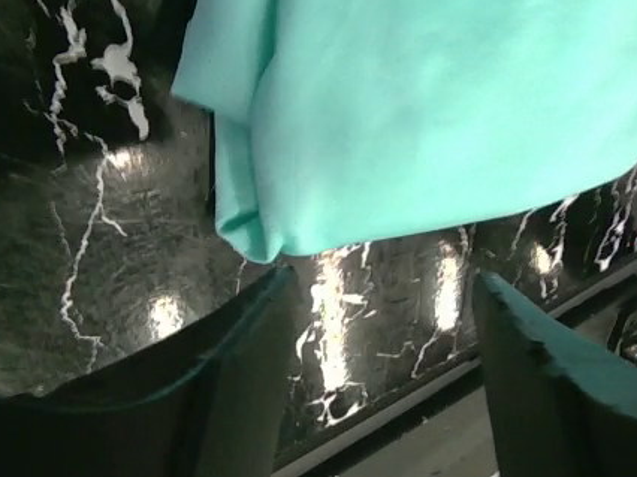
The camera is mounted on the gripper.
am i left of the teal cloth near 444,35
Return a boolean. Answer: True
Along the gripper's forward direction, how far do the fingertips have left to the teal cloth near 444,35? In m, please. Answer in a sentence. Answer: Along the gripper's pointing direction, the teal cloth near 444,35 lies ahead of the fingertips by 0.071 metres.
